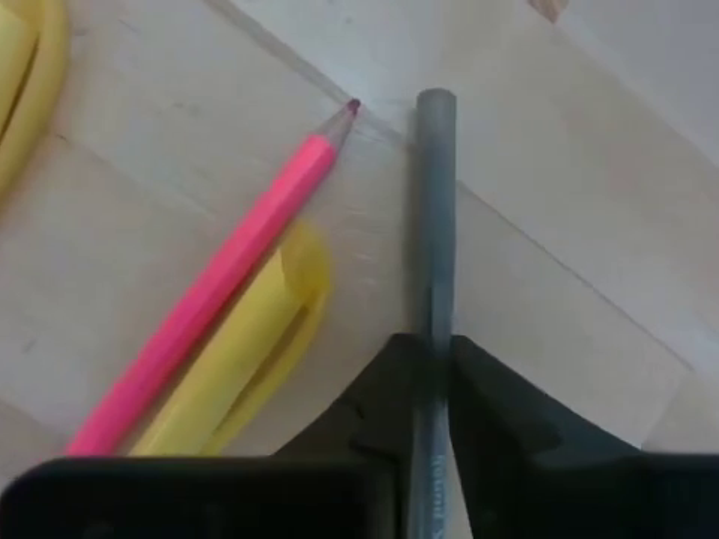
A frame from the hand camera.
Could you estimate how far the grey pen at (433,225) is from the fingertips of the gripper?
About 2.9 centimeters.
